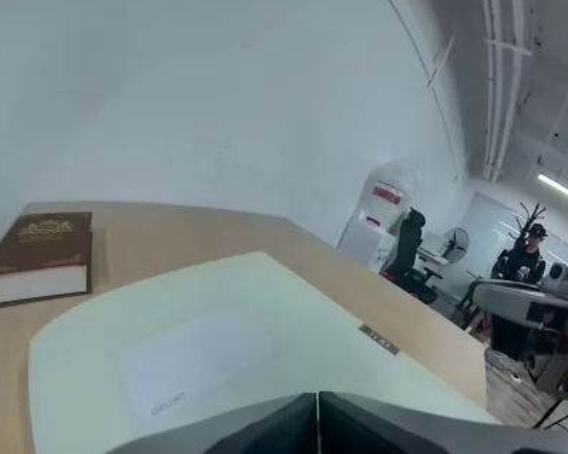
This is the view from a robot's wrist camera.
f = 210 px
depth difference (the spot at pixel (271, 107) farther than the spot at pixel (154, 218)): 271 millimeters
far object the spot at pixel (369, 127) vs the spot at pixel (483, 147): the spot at pixel (483, 147)
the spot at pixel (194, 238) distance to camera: 526 millimeters
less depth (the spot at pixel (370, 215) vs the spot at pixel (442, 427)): the spot at pixel (442, 427)
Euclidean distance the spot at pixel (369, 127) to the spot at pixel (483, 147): 4037 millimeters
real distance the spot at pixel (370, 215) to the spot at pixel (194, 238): 1244 millimeters
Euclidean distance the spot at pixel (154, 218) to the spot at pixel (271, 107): 597 millimeters
